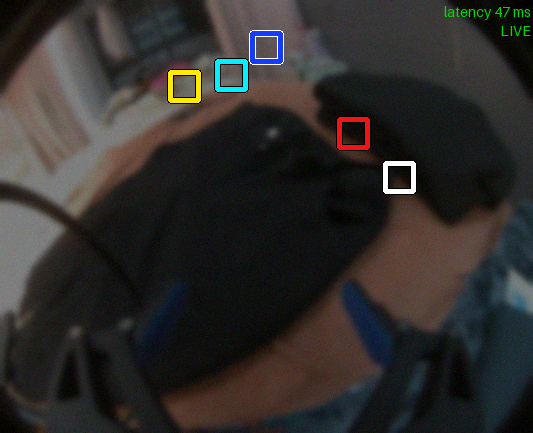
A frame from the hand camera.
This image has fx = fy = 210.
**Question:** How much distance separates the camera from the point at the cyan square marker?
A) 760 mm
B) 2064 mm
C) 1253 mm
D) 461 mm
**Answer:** C

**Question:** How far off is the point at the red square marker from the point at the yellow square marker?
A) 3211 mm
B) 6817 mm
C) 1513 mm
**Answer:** C

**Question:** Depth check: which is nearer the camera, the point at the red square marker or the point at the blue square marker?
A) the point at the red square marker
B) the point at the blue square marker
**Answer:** A

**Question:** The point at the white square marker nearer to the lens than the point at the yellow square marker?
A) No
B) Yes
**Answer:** B

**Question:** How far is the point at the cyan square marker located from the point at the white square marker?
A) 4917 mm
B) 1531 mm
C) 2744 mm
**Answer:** B

